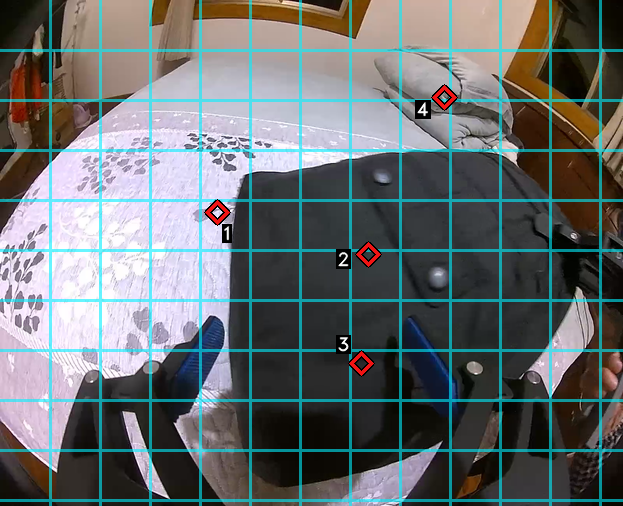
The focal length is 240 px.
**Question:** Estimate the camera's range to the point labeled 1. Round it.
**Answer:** 0.30 m from the camera.

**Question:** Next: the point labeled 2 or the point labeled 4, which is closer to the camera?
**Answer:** That would be the point labeled 2.

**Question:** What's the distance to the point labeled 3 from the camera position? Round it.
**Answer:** 0.11 m or so.

